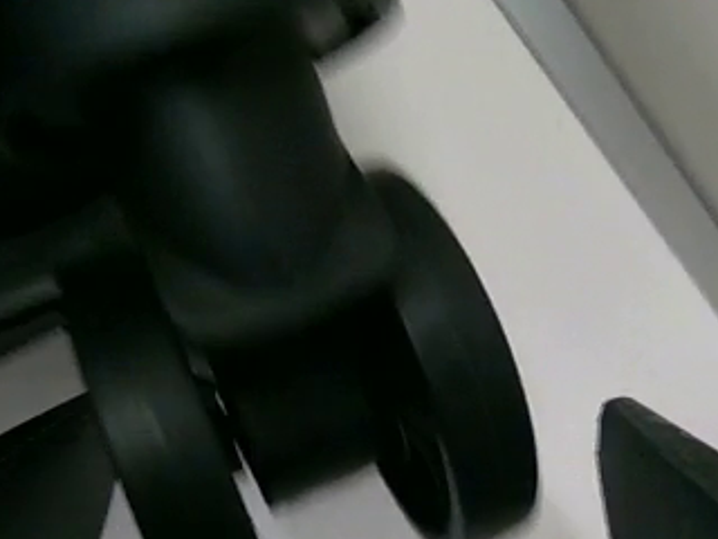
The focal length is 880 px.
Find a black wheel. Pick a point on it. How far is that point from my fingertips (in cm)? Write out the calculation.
Where the fingertips would meet: at (353, 414), depth ~ 14.9 cm
Black wheel: at (160, 432), depth ~ 8.7 cm
Forward = object depth - fingertip depth = 8.7 - 14.9 = -6.2 cm
Right of the fingertips ~ -1.7 cm
Down from the fingertips ~ -0.6 cm
Distance = sqrt(forward**2 + right**2 + down**2) = sqrt((-6.2)**2 + (-1.7)**2 + (-0.6)**2) = 6.5 cm
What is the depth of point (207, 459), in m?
0.088
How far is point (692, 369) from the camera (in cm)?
29.9
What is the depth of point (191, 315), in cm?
8.6
